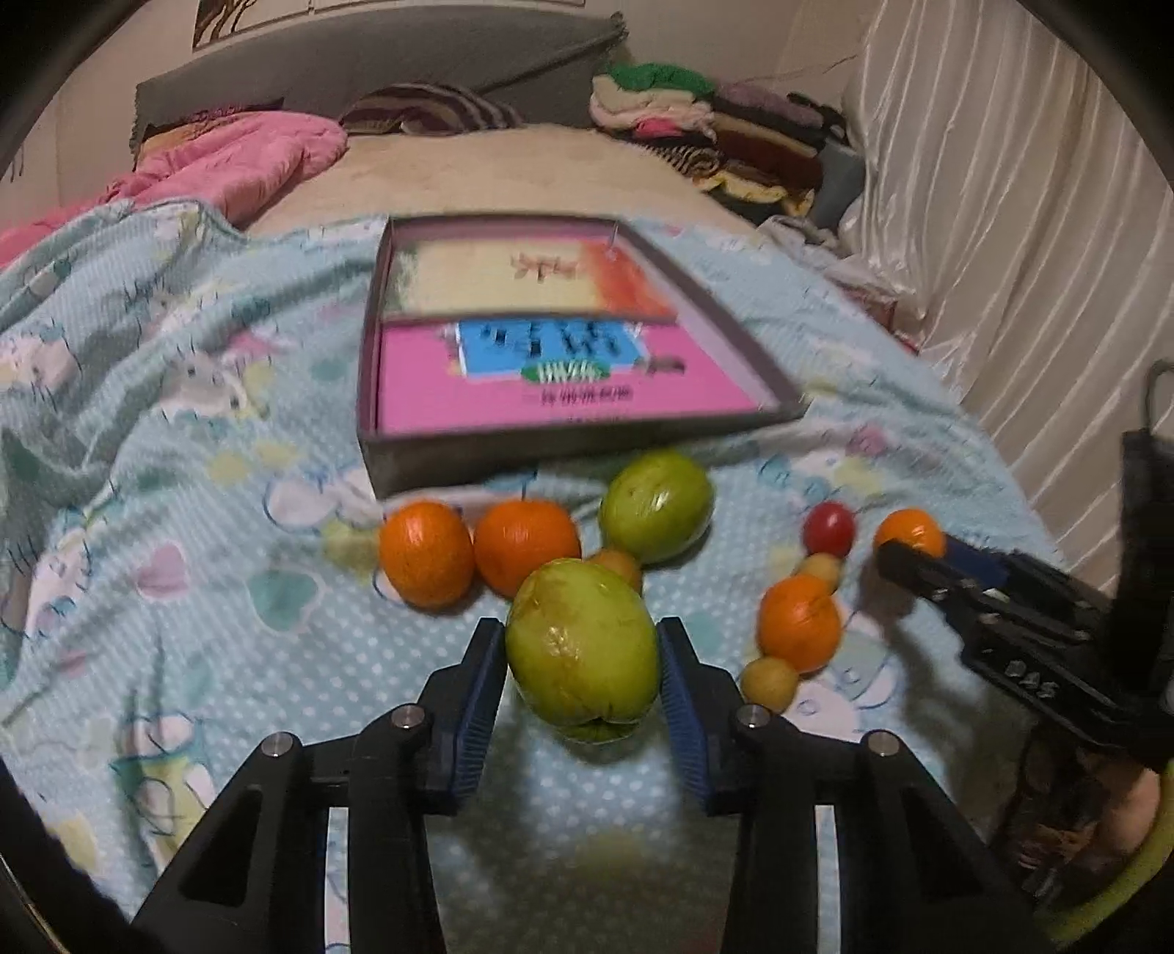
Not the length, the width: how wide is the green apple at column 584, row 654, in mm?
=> 37 millimeters, roughly.
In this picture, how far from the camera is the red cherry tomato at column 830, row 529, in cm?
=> About 19.5 centimeters.
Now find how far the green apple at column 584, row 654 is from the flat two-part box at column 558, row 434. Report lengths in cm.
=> approx 10.6 centimeters
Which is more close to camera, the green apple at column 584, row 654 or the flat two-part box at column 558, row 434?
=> The green apple, I think.
